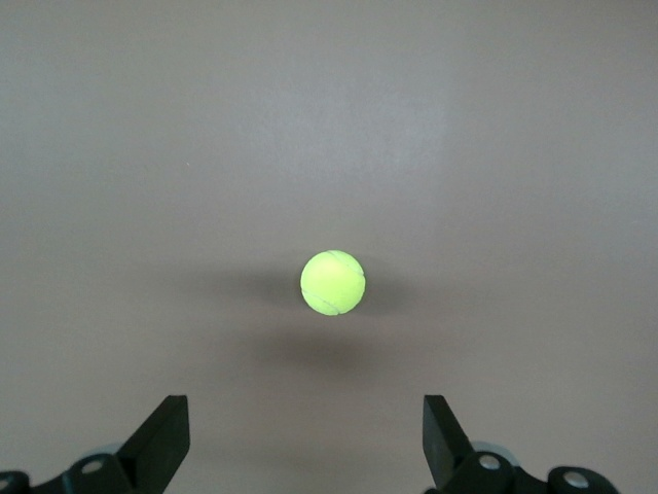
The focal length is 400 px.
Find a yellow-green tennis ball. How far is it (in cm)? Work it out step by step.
Position in the image: (332, 277)
Edge pixels: (301, 289), (364, 276)
Size in the image = √((364 − 301)² + (289 − 276)²) = 64 px
Actual size ≈ 6.6 cm
Depth = focal length × actual size / size in the image = 400 × 6.6 / 64 = 41.2 cm
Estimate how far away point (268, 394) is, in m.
0.46
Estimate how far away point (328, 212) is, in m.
0.43
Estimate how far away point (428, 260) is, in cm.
44.0
